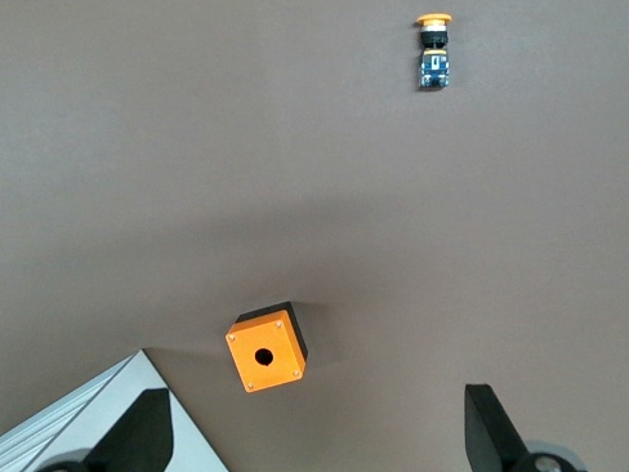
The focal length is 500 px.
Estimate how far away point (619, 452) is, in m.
0.657
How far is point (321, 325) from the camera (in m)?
0.641
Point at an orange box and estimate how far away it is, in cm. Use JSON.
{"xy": [266, 343], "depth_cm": 58.2}
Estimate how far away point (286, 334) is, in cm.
58.1
